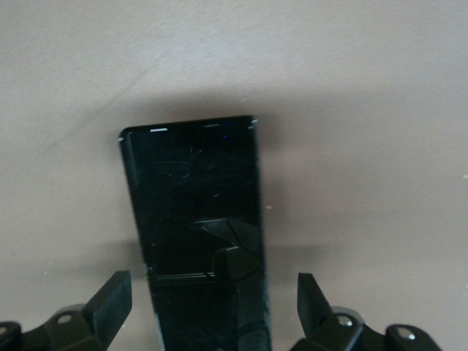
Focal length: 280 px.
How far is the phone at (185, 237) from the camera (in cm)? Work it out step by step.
Actual span ≈ 6.5 cm
Edges: (139, 240), (261, 233)
Apparent span = sqrt((261 - 139)^2 + (240 - 233)^2) = 122 px
Distance = focal length * actual span / apparent span = 280 * 6.5 / 122 = 14.9 cm
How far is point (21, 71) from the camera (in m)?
0.143
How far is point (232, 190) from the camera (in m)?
0.143
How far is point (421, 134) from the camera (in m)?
0.158
